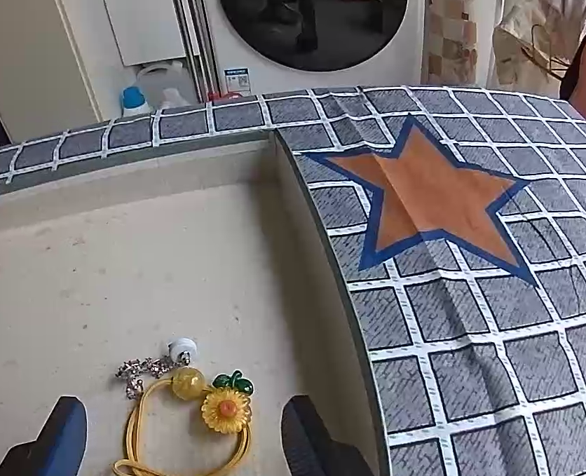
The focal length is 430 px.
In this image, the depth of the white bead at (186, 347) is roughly 17.4 centimeters.
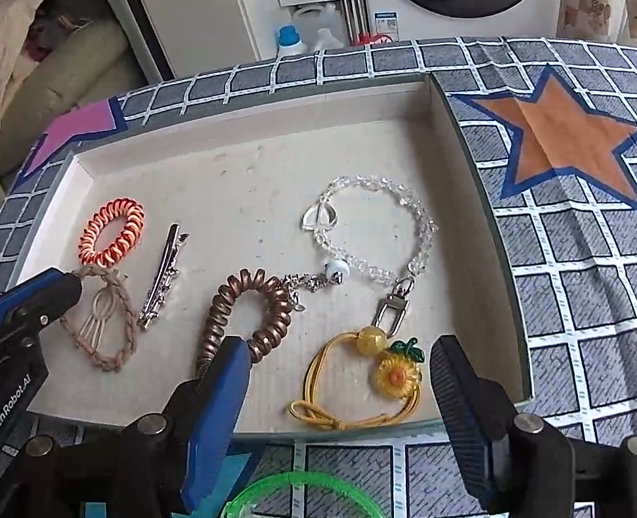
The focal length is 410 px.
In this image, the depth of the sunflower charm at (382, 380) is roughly 16.9 centimeters.
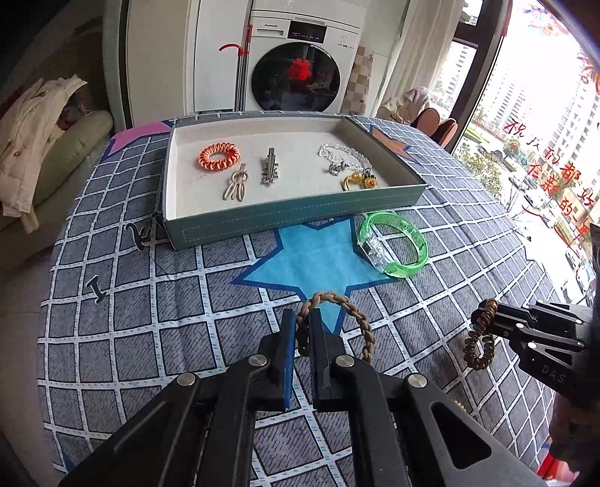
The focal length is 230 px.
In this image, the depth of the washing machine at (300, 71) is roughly 94.2 centimeters.
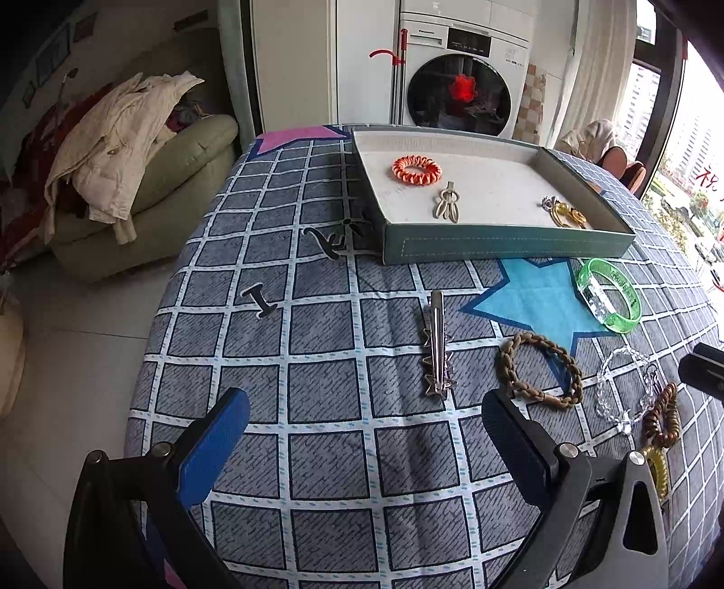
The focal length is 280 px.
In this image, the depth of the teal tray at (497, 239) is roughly 17.9 centimeters.
